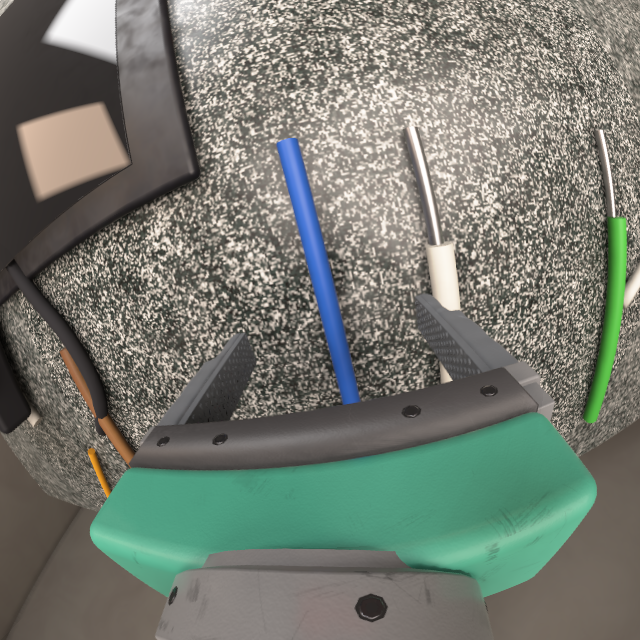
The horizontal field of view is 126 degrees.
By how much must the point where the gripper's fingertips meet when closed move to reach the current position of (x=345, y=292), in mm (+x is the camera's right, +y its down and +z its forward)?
(12, -29, 40)

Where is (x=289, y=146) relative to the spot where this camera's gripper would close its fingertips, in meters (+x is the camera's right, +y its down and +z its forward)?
(-0.029, -0.126, -0.012)

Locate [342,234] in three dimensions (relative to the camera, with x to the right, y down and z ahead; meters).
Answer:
(0.017, -0.064, 0.209)

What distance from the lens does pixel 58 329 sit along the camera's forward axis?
229 mm

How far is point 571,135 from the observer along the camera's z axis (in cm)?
15.9

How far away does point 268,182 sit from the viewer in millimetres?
197

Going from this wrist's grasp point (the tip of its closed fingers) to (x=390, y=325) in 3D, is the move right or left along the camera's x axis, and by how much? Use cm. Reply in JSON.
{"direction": "right", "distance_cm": 5.0}

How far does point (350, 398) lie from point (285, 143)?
207 mm

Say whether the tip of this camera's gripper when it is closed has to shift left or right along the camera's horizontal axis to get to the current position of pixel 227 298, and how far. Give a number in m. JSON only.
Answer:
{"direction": "left", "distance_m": 0.084}

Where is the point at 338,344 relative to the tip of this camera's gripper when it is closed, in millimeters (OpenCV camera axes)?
(7, 12, 39)

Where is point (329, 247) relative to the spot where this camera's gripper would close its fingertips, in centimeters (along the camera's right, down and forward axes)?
(-0.1, -6.2, 2.8)

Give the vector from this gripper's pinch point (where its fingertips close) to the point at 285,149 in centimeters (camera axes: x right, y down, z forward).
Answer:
(-3.1, -12.4, -1.1)

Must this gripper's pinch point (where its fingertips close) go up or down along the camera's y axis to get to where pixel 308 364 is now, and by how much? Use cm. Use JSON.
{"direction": "down", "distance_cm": 3.1}

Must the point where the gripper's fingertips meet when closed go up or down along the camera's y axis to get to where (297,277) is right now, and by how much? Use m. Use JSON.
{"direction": "up", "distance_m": 0.040}

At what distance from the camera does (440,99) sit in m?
0.166

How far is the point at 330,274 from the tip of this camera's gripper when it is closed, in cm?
4.7

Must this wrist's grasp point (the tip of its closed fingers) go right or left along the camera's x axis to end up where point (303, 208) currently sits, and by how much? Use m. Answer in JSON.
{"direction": "left", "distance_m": 0.019}

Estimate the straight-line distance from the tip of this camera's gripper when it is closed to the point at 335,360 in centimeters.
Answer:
5.2
